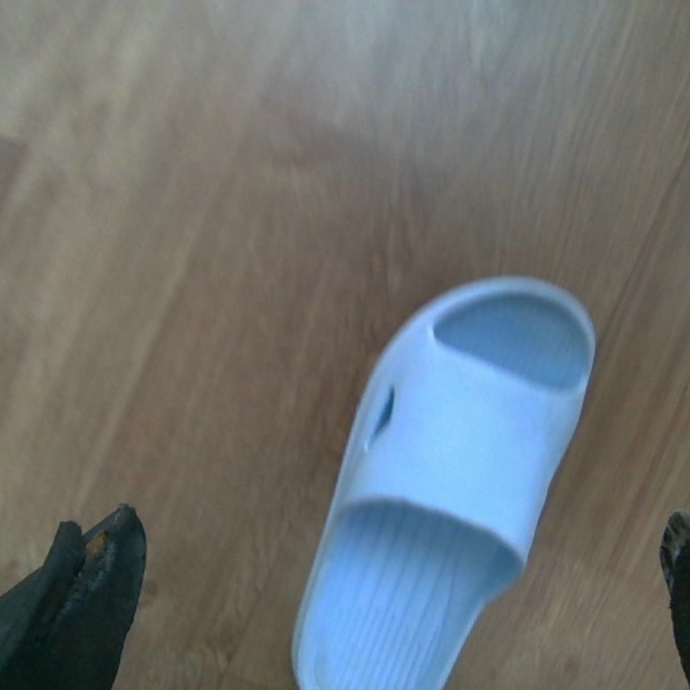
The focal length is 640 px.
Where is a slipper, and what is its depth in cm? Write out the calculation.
Location: (467, 413)
Edges: (341, 468), (532, 539)
Size in the image = √((532 - 341)² + (539 - 468)²) = 204 px
Actual size ≈ 9.7 cm
Distance = focal length × actual size / size in the image = 640 × 9.7 / 204 = 30.4 cm
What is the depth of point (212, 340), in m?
0.333
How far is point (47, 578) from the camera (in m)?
0.078
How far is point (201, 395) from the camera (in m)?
0.334
